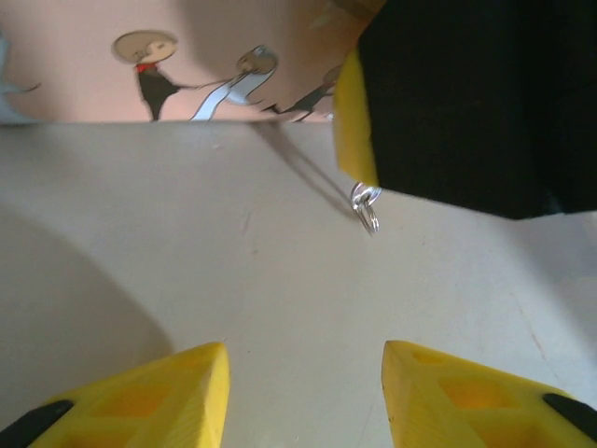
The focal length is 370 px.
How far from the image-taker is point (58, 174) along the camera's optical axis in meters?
0.09

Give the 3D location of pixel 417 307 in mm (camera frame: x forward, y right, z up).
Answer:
(149, 48, -34)

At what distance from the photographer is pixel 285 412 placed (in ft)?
0.35

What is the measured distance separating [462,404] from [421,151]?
52 mm

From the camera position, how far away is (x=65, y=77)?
0.08 meters

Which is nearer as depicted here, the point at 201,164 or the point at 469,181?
the point at 469,181

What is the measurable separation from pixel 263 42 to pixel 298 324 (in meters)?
0.08

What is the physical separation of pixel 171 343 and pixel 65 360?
0.077 feet

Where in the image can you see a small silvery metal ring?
(366, 207)

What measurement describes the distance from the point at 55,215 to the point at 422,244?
0.14 m

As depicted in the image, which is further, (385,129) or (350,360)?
(350,360)

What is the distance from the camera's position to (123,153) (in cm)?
10.4

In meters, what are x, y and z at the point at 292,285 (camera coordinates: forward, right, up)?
(0.120, -0.002, -0.020)

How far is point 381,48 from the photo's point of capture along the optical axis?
8.0 centimetres

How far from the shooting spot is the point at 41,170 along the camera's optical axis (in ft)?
0.30

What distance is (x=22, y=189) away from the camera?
0.09 metres

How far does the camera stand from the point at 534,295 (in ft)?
0.66

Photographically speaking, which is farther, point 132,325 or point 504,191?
point 132,325
